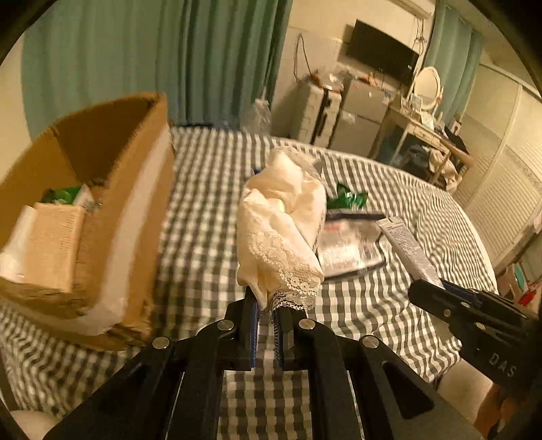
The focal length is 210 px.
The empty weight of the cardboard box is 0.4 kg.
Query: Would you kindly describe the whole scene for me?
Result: A black gripper reaches over a bed with a black and white checked cover, where several small items are lying. An open cardboard box is on the left. Behind the bed are green curtains, a mirror and a wall-mounted screen.
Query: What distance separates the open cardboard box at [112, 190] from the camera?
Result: 11.4 centimeters
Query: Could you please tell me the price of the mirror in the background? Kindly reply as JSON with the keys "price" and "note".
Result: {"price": null, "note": "Sorry, the price cannot be told from the photo."}
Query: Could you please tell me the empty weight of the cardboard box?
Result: The cardboard box weighs 0.4 kg when empty.
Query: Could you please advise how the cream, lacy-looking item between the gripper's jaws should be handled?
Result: Gently, with a light grip.
